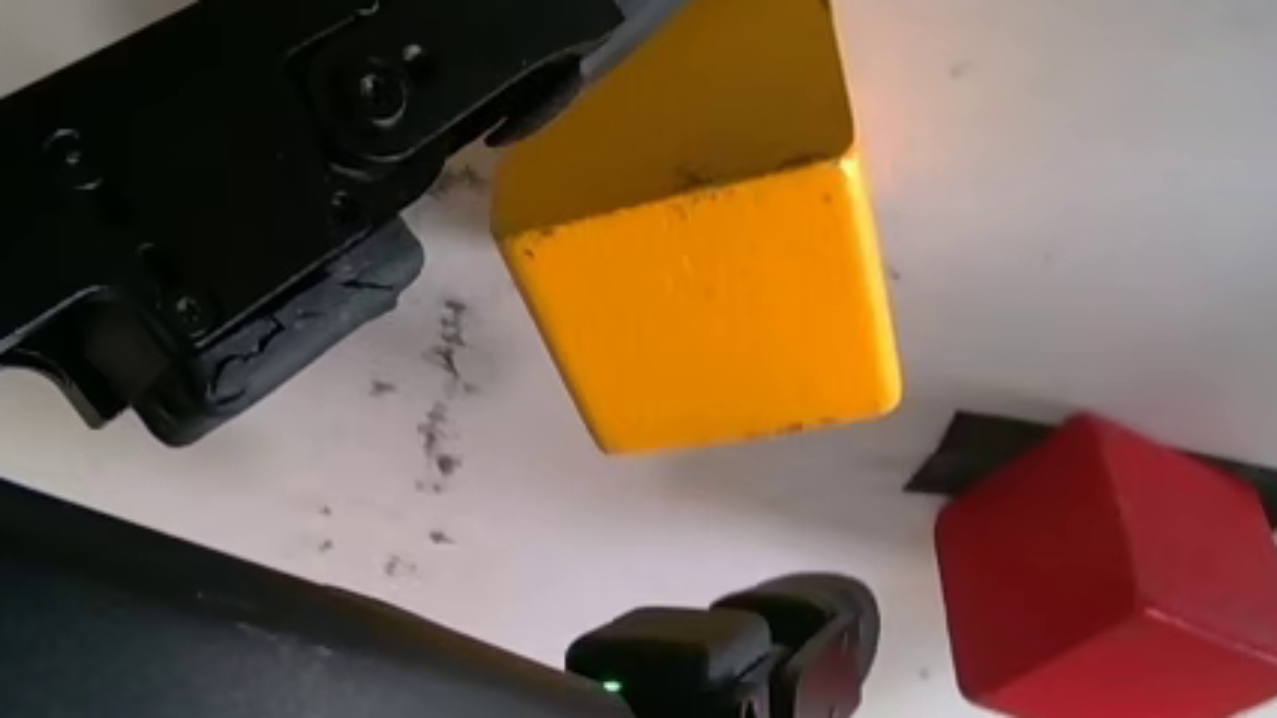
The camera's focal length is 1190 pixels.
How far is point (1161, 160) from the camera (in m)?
0.193
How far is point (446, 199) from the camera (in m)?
0.210
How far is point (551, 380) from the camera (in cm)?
24.7
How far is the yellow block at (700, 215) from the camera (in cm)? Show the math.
Real span ≈ 4.5 cm
Edges: (505, 254), (862, 183)
Apparent span = √((862 − 505)² + (254 − 183)²) = 364 px
Depth = focal length × real span ÷ apparent span = 1190 × 4.5 ÷ 364 = 14.7 cm
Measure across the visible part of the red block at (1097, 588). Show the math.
Real span ≈ 6.9 cm
Edges: (953, 644), (1267, 524)
Apparent span = √((1267 − 953)² + (644 − 524)²) = 336 px
